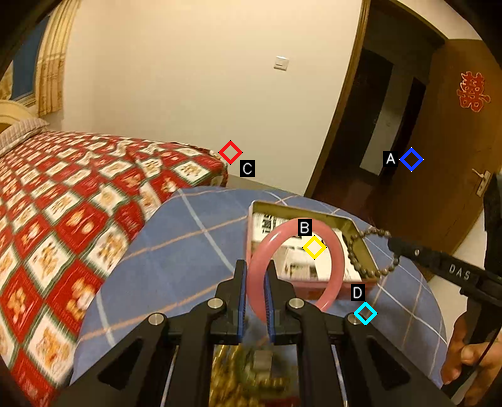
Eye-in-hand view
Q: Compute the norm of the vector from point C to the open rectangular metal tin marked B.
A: approx. 126.8 cm
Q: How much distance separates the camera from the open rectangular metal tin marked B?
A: approx. 32.3 cm
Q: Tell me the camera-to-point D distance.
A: approx. 22.7 cm
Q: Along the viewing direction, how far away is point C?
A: approx. 143.2 cm
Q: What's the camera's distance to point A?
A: approx. 118.4 cm
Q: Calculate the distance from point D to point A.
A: approx. 165.1 cm
